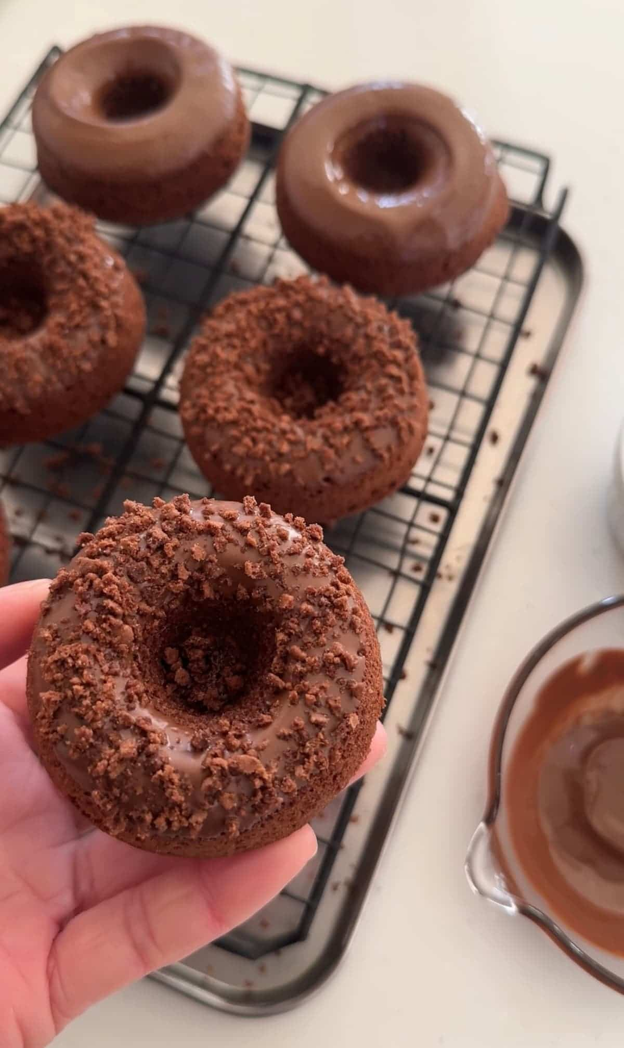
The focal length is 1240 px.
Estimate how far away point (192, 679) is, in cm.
27.5
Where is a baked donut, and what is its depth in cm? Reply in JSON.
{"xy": [203, 675], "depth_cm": 27.7}
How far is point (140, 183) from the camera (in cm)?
38.9
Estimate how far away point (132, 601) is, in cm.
26.4
